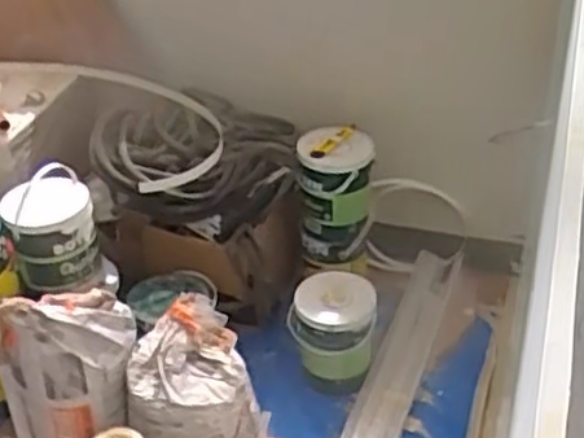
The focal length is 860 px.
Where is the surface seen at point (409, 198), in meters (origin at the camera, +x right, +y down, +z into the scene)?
(0.277, -0.047, 2.013)

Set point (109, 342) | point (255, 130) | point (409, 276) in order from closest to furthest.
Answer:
point (109, 342) → point (255, 130) → point (409, 276)

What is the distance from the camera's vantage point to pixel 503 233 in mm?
1963

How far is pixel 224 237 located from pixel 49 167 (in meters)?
0.41

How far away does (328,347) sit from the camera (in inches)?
72.97

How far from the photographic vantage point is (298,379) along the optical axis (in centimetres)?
194.9

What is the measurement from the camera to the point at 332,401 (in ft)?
6.18

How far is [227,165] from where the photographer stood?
6.359ft

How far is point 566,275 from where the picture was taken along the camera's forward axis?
558 millimetres

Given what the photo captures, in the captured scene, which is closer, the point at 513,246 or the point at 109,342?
the point at 109,342

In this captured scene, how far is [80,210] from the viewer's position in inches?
73.74

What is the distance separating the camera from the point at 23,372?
1696mm

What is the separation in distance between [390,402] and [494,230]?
0.47 m

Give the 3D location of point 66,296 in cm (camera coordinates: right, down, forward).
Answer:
(-44.1, 15.1, 172.7)

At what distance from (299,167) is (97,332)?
0.57 meters

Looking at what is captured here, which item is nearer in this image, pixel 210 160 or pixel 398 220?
pixel 210 160

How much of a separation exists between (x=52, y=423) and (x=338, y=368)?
593mm

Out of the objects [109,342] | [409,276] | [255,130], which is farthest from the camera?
[409,276]

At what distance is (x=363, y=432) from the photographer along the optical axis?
1.78 meters

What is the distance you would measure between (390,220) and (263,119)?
391 millimetres

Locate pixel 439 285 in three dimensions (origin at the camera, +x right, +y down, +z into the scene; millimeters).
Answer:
(352, 159, 2039)

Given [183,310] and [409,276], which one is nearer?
[183,310]

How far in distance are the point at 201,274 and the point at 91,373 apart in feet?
1.25
